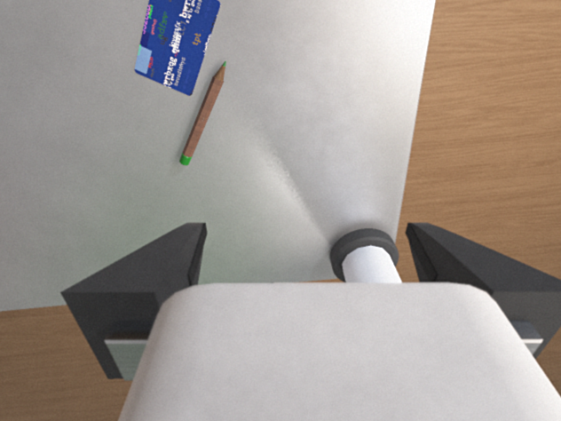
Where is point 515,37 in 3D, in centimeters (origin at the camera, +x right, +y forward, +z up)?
(78.7, 110.0, 58.0)

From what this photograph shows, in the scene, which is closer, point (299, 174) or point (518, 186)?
point (299, 174)

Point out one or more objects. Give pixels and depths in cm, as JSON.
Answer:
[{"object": "pencil", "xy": [202, 115], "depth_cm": 31.9}, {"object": "card", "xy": [176, 40], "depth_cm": 28.8}]

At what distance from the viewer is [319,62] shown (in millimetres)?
306

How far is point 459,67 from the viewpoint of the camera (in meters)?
1.146

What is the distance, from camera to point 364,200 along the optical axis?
1.318 ft

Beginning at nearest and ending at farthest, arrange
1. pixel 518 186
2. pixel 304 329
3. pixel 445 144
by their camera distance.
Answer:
pixel 304 329, pixel 445 144, pixel 518 186

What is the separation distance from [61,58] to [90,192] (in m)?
0.143

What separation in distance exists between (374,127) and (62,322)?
2123 millimetres

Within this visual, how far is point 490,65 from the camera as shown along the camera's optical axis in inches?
45.19

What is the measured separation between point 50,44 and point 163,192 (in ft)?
0.552

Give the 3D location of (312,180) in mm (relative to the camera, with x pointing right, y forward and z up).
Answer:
(38, 381, 35)

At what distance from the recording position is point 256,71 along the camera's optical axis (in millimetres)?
308

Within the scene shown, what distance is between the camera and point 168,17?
27.7cm

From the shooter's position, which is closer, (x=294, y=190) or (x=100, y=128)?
(x=100, y=128)

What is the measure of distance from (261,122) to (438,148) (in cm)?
120.1

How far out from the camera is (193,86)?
312mm

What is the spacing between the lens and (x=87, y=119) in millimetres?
325
